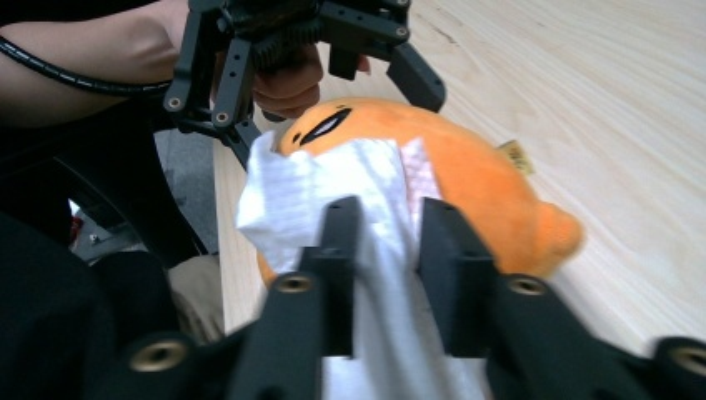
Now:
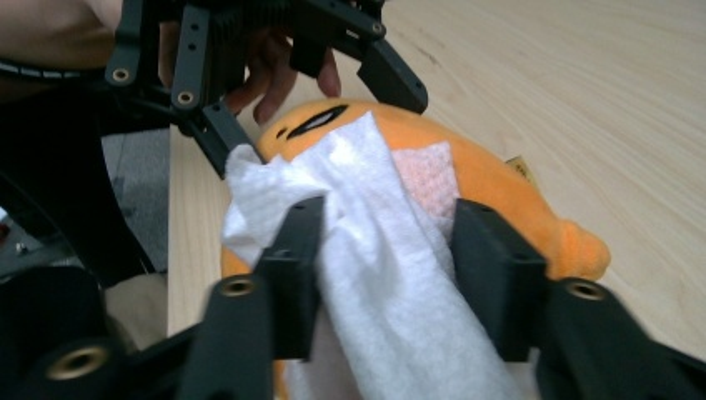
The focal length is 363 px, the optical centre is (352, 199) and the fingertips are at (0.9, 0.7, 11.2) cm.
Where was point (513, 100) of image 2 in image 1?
[528, 75]
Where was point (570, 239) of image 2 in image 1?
[545, 222]
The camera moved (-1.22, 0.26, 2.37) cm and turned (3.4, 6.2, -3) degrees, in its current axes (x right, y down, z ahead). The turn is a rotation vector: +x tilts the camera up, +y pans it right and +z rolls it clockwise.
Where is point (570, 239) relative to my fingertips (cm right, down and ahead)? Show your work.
In image 1: (545, 222)
Lens distortion: small
Corrected for the turn = (545, 222) rotated by (-3.4, -6.2, 3) degrees = (496, 251)
Parallax in x = 496 - 570 = -74 px
Pixels from centre = 496 - 352 = 144 px
Depth = (focal length × move right - pixels from centre × move ahead) / parallax = (363 × (-1.22) - 144 × 2.37) / (-74) = (-442.86 - 341.28) / (-74) = -784.14 / (-74) = 10.6 cm
Right of the camera = (x - centre x) × depth / focal length = (570 - 352) × 10.6 / 363 = 6.4 cm
Down from the camera = (y - centre y) × depth / focal length = (239 - 199) × 10.6 / 363 = 1.2 cm
From the fingertips = (right, down, depth) - fingertips = (6.4, 1.2, 10.6) - (0.9, 0.7, 11.2) = (5.5, 0.5, -0.6) cm
Between the fingers? no
